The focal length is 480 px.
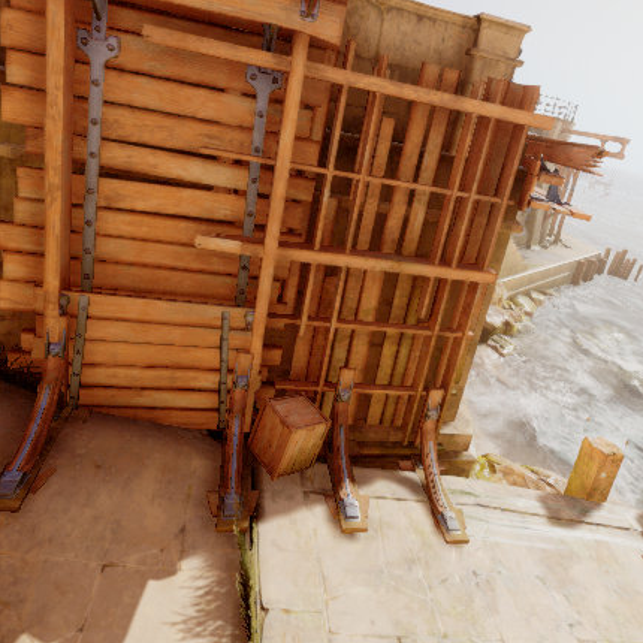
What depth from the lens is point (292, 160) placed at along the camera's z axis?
490 centimetres

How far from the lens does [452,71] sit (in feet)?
15.5

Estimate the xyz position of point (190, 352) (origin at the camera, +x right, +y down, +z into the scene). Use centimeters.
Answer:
(-140, 29, 543)

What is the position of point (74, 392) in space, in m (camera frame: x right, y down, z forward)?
(-2.59, 0.70, 5.41)

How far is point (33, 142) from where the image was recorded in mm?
4514

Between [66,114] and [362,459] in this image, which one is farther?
[362,459]

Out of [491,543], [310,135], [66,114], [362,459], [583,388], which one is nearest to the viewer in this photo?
[66,114]

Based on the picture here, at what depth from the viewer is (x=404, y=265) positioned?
17.6 feet

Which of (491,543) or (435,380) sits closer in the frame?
(491,543)

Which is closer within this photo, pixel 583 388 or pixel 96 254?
pixel 96 254

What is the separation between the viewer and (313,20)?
392 cm

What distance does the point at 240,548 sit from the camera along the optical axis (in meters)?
4.63

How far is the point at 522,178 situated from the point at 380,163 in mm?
1858

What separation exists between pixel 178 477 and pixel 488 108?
498 cm

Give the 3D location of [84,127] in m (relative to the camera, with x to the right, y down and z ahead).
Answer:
(-2.23, -1.85, 4.51)

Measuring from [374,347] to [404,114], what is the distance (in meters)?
2.91

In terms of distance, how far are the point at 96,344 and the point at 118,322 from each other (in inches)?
13.5

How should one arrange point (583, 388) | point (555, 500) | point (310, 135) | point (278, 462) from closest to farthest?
point (310, 135), point (278, 462), point (555, 500), point (583, 388)

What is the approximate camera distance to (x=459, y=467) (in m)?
6.94

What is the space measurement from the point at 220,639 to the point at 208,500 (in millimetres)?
1285

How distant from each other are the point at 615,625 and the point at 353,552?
9.85ft

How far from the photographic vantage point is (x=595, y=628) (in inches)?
206

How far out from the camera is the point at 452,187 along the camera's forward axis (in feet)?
16.9
